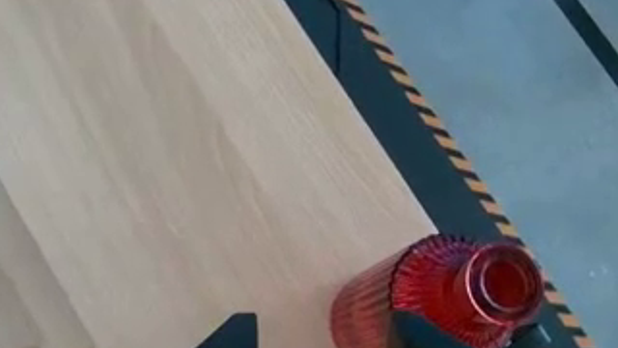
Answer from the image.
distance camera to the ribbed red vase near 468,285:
8.8 in
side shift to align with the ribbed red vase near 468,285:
2.4 in right
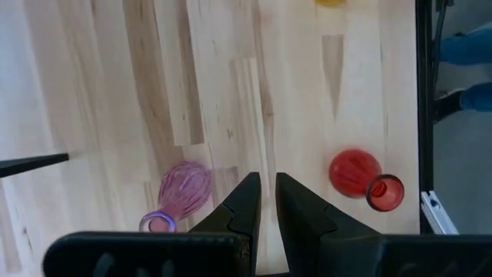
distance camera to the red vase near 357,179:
13.1 in
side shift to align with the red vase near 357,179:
5.4 in right
